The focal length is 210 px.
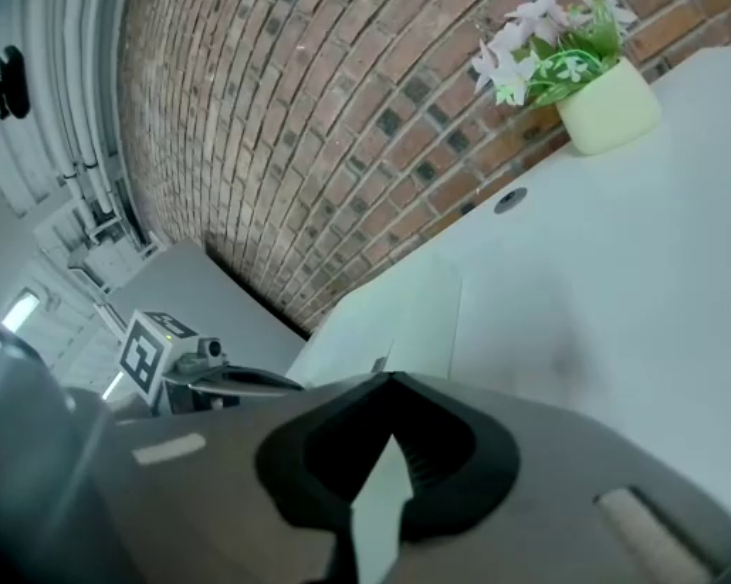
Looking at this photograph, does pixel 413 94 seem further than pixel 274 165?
No

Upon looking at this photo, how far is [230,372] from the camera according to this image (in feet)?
0.715

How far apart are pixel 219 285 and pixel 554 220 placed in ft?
3.806

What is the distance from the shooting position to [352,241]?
22.51 inches

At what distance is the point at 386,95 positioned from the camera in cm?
28.6

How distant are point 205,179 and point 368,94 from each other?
2.351ft

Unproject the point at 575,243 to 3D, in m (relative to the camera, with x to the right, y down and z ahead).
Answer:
(0.177, -0.037, 0.129)

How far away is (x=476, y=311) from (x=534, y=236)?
10.3cm

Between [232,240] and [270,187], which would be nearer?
[270,187]

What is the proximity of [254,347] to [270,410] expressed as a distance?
3.213 feet

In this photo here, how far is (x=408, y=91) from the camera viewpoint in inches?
10.56

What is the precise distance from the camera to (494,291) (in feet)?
0.623

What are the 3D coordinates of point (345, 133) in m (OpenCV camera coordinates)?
(-0.048, -0.318, 0.368)

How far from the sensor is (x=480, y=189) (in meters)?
0.337

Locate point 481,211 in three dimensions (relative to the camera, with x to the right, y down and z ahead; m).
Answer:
(0.196, -0.134, 0.314)

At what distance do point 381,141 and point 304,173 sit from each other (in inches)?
8.66

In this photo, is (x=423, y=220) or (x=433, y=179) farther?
(x=423, y=220)

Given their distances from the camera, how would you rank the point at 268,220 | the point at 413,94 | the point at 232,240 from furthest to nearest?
the point at 232,240, the point at 268,220, the point at 413,94

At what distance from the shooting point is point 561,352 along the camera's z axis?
0.336 ft

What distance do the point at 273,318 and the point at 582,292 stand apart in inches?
43.20

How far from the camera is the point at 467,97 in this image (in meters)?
0.237

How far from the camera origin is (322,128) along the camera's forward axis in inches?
14.82

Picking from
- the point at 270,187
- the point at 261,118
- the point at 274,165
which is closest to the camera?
the point at 261,118
